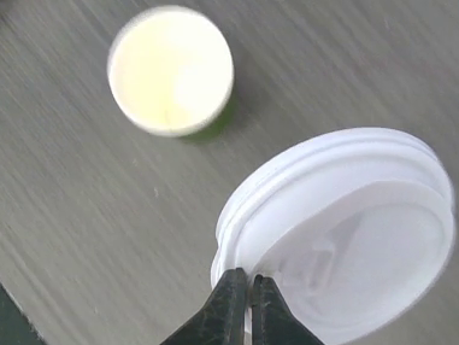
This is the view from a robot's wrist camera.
The uncovered green cup seen at (171, 70) width? Roughly is fine.

~9 centimetres.

What's the camera depth reading for the uncovered green cup seen at (171, 70)? Roughly is fine.

~33 centimetres.

